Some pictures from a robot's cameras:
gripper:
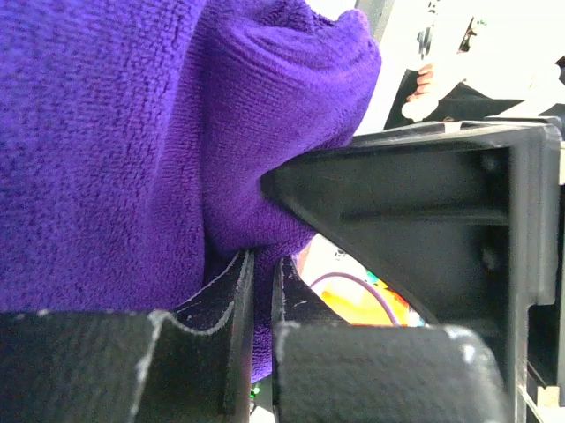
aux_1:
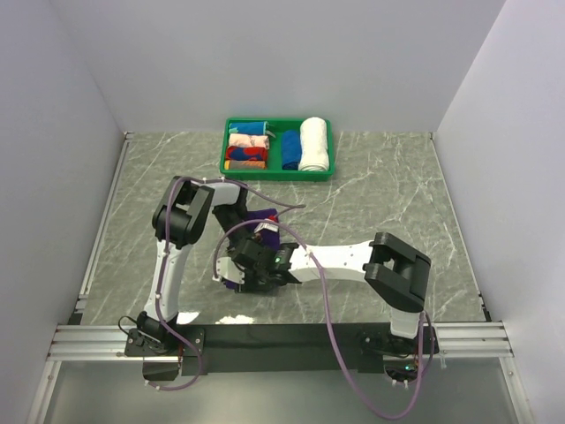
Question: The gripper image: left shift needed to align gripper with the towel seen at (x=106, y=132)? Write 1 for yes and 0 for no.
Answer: 1

